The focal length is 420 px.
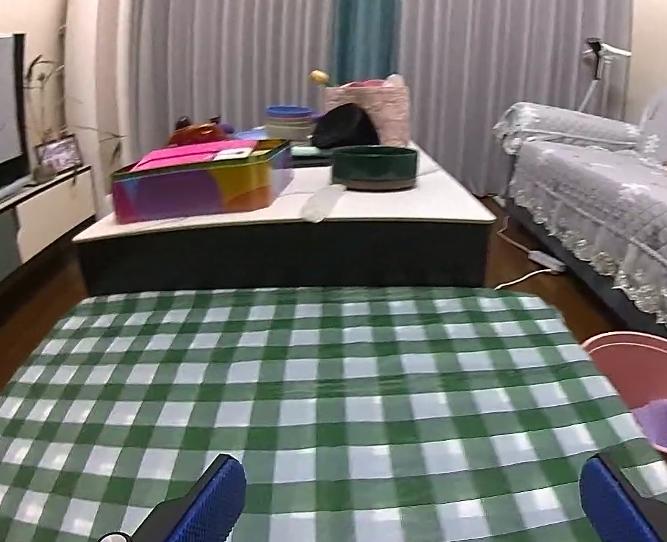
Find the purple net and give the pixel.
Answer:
(664, 423)

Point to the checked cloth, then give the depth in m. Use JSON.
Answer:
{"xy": [305, 440], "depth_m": 0.317}

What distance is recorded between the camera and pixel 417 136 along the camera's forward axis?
2.289 metres

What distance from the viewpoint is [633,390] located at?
48.9cm

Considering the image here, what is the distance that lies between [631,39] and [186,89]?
2.638 meters

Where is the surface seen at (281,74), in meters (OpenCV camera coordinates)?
(-0.327, -1.089, 2.155)

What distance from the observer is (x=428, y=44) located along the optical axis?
206.4cm

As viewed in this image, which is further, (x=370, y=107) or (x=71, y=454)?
(x=370, y=107)

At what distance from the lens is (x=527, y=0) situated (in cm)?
188.3

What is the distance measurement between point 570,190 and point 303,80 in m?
1.547

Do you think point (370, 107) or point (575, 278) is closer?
point (370, 107)

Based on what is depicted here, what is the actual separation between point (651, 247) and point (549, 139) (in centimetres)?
105.4

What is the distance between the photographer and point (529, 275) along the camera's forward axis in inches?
52.63

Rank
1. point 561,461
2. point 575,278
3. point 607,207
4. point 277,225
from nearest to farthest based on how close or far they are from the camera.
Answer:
point 561,461
point 277,225
point 607,207
point 575,278

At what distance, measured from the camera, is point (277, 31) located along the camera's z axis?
205.9 cm

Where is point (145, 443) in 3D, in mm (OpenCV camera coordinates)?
(-170, 139, 318)

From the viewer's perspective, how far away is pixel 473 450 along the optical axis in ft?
0.960

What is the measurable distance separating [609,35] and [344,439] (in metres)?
2.759

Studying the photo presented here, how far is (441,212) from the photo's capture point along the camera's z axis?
0.534 metres
